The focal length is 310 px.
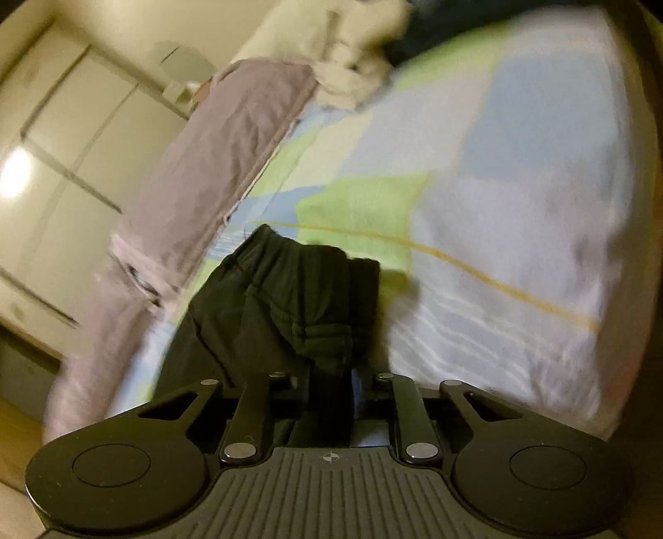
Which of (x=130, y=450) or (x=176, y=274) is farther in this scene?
(x=176, y=274)

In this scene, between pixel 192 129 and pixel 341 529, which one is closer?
pixel 341 529

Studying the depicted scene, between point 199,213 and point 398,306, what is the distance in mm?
622

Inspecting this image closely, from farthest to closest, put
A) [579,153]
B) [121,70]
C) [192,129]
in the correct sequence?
[121,70] > [192,129] > [579,153]

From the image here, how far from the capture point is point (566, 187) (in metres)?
0.146

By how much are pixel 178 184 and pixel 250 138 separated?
231mm

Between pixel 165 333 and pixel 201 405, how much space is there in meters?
0.638

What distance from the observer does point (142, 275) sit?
29.78 inches

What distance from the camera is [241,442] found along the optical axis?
0.197 feet

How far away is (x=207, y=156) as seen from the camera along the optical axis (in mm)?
727

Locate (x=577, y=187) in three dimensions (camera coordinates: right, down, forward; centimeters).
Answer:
(15.3, -6.2, 14.0)

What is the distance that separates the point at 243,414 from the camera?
71mm

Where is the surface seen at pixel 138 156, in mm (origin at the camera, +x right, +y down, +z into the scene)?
(-1413, -960, 1804)

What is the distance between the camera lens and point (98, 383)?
2.115 ft

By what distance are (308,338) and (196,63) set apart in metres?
2.014

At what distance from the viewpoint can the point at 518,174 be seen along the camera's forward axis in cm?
17.9

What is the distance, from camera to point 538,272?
13.7 cm

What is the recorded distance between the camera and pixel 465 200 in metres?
0.203

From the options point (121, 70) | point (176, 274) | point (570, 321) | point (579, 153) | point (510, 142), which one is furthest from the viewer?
point (121, 70)

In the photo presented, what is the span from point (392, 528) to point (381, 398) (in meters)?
0.053

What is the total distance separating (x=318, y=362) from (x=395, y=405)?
0.233 ft

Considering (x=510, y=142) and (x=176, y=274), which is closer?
(x=510, y=142)

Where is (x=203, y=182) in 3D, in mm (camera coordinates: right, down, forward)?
(-321, -265, 700)
